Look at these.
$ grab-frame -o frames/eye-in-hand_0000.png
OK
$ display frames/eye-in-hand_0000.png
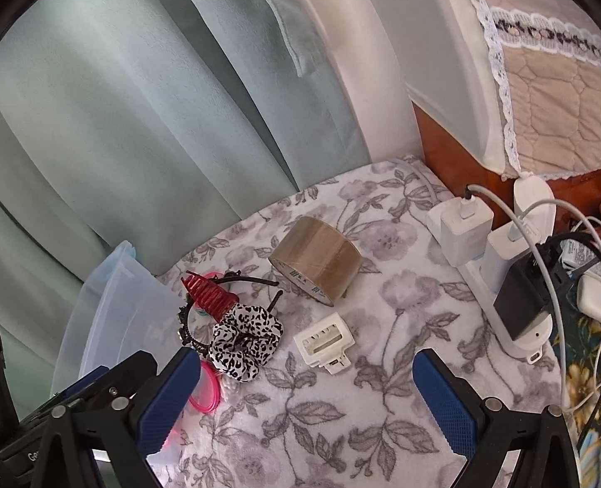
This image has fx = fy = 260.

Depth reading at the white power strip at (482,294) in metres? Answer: 0.178 metres
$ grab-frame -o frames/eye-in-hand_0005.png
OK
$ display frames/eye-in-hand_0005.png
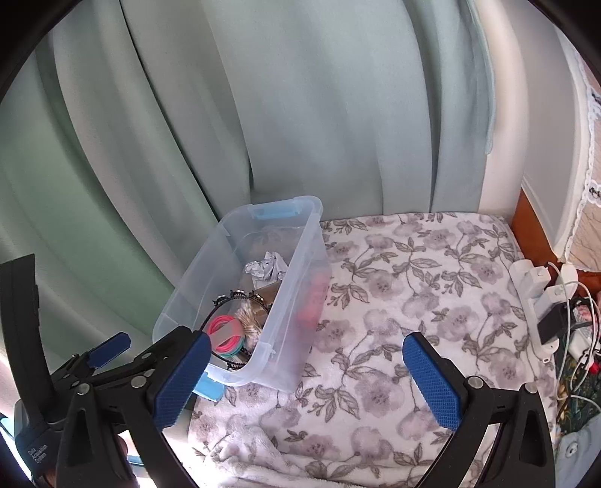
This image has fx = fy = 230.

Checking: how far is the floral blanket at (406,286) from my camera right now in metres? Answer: 0.372 metres
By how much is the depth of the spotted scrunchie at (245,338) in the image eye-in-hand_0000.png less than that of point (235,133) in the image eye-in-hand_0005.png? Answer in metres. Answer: 0.120 metres
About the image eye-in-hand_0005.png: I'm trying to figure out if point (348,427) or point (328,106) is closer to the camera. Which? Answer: Point (348,427)
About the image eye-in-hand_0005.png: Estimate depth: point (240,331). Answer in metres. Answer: 0.347 metres
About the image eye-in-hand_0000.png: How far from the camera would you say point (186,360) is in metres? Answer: 0.090 metres
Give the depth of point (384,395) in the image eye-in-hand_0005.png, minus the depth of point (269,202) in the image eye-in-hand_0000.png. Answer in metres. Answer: -0.156 metres
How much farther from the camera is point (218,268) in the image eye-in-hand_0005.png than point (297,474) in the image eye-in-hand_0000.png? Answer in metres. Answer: 0.234 metres
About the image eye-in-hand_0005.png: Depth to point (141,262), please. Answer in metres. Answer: 0.371 metres
